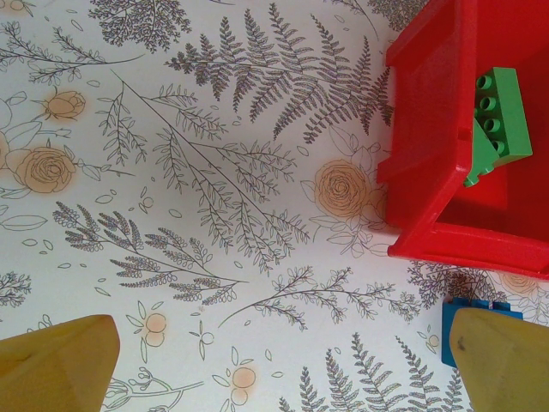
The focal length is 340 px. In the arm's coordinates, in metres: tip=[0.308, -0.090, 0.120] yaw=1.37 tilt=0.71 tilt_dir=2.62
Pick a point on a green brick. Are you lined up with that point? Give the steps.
Green brick: at (497, 120)
Going straight down, the gripper lands at: (235, 304)
Error right in the picture ~ 0.171 m
Error up in the picture ~ 0.116 m
Picture right, in the arm's axes = (cos(yaw), sin(yaw)) = (cos(1.37), sin(1.37)) = (0.199, 0.980)
Picture up, in the arm's axes = (-sin(yaw), cos(yaw)) = (-0.980, 0.199)
Move = error right * picture right + error up * picture up = 0.171 * (0.199, 0.980) + 0.116 * (-0.980, 0.199) = (-0.080, 0.191) m
Goal = tip + move = (0.308, -0.090) + (-0.080, 0.191) = (0.228, 0.101) m
Distance to move = sqrt((-0.080)**2 + 0.191**2) = 0.207 m
Lined up (within 0.02 m)? 0.207 >= 0.02, so no
